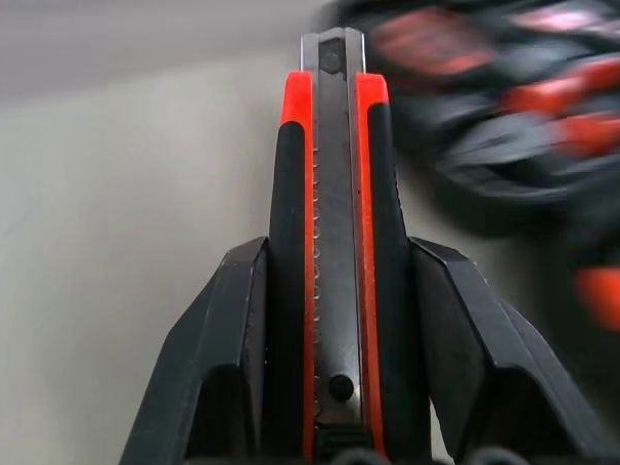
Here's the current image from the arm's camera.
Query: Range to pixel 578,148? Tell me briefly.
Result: 164 mm or so.
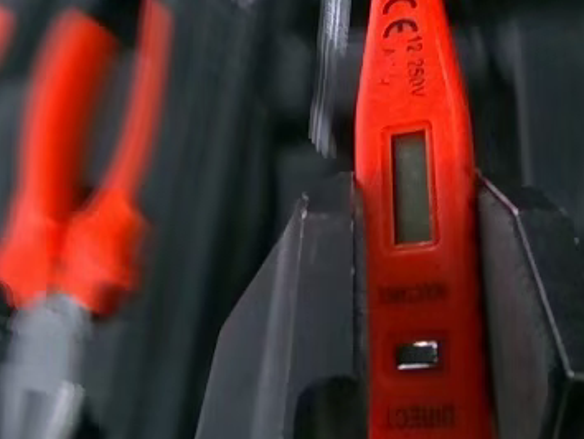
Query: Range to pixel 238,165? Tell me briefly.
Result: 158 mm or so.
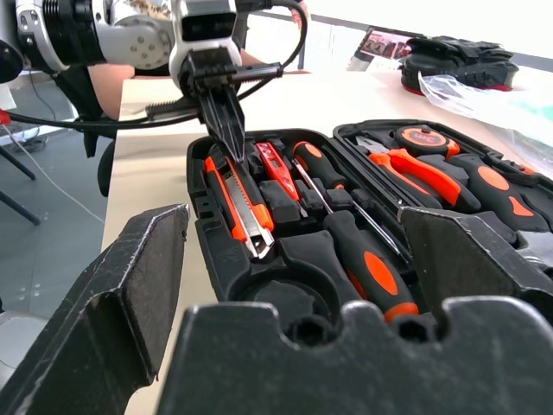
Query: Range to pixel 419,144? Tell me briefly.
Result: 348 mm or so.
